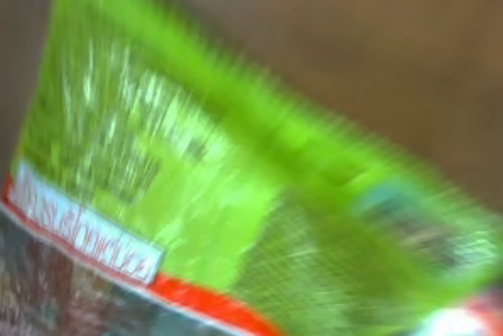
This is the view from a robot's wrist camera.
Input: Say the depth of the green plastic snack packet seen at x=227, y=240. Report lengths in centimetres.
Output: 14.2
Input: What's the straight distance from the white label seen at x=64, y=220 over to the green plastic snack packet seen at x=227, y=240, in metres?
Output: 0.045
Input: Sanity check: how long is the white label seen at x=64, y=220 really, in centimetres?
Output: 4.8
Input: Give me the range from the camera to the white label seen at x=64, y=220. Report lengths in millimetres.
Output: 147
